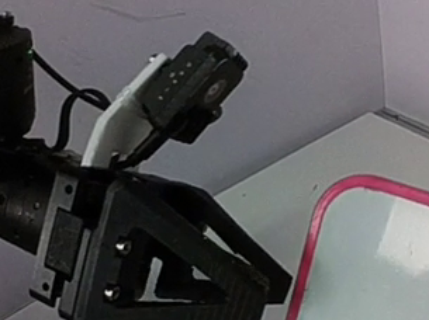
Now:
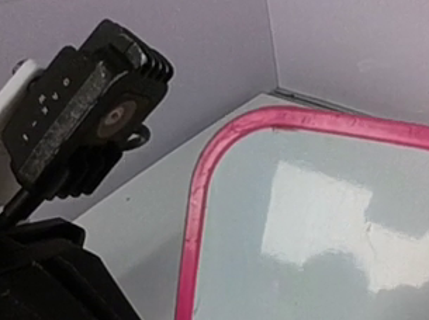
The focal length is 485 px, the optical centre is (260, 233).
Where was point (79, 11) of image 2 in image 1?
[215, 30]
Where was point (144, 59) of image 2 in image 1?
moved
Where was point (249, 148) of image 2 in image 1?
[353, 194]
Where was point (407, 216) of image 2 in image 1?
out of view
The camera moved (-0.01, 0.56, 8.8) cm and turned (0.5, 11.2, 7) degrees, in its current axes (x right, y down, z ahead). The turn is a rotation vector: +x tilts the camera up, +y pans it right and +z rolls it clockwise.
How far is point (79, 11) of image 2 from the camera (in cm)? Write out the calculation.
Same point in image 1: (215, 30)
Lens distortion: too large to triangulate
Depth by eye ≈ 47.7 cm
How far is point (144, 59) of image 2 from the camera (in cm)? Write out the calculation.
Same point in image 1: it moved, so can't triangulate
Depth by eye ≈ 13.2 cm
